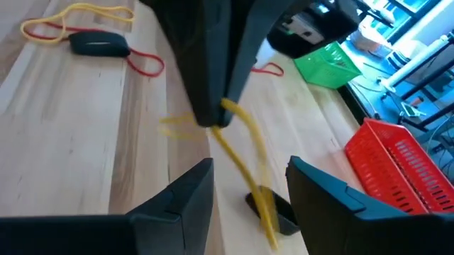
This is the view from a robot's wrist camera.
Input: Between saying the green basket @ (327,67) is on the photo's right and saying it is on the photo's left, which is the mistake, the first or the second?
Output: The second
Input: Which direction, right or left, would you tug the red basket @ (402,179) to get it farther from the middle of the image?
Output: Right
Input: Between the green basket @ (327,67) and the image centre, which has the smaller pixel x-coordinate, the object or the centre?
Output: The centre
